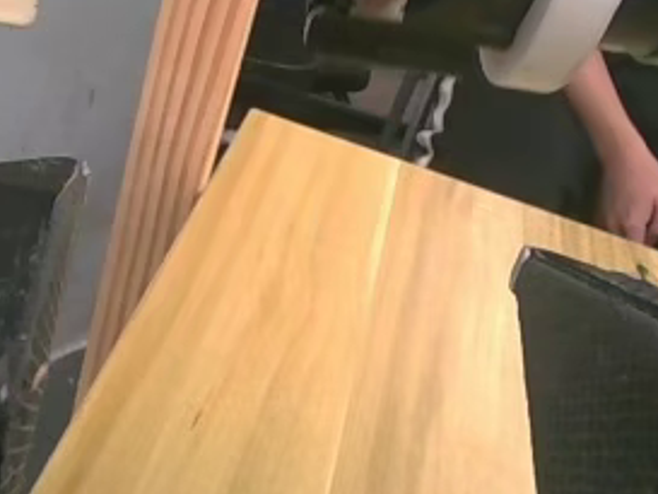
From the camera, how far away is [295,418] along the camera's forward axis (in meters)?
0.36

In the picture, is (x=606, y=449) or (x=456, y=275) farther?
(x=456, y=275)

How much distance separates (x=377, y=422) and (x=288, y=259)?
98 millimetres

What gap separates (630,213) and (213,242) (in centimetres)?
63.7

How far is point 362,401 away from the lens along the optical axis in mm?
371

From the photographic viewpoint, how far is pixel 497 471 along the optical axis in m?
0.35

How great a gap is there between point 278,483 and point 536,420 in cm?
24.0

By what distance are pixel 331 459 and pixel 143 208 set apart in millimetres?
170

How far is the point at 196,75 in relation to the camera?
0.40 metres

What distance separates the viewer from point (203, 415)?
0.34 metres

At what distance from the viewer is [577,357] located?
9.3 cm

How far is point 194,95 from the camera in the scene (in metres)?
0.41

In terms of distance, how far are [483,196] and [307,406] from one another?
18.8 cm

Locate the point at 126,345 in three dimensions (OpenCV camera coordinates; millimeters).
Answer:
(-77, 38, 360)

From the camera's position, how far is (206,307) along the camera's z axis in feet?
1.28

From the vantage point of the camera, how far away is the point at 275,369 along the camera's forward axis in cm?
37.3

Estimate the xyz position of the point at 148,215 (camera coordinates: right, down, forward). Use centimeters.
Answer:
(-8.8, -1.5, 45.5)

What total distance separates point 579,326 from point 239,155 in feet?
1.35

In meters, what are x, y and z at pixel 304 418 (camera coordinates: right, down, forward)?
(-0.010, 0.063, 0.357)
